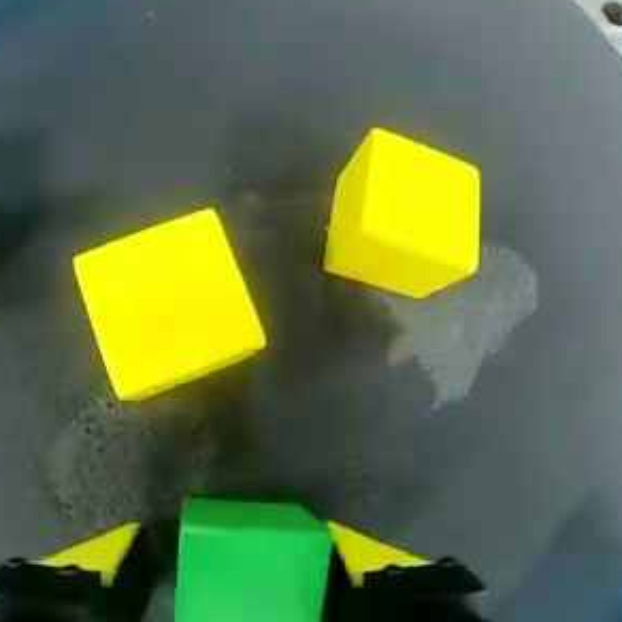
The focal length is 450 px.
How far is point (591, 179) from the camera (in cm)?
12.6
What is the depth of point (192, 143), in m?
0.113
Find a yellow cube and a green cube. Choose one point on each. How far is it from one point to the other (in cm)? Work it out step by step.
Yellow cube: pixel (165, 297), depth ≈ 7.8 cm
Green cube: pixel (250, 559), depth ≈ 7.9 cm
Difference in the image plane ≈ 5.0 cm
Depth difference = 7.9 − 7.8 = 0.1 cm
Straight-line distance = √(difference in the image plane² + depth difference²) = √(5.0² + 0.1²) = 5.0 cm
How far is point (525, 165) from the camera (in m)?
0.122
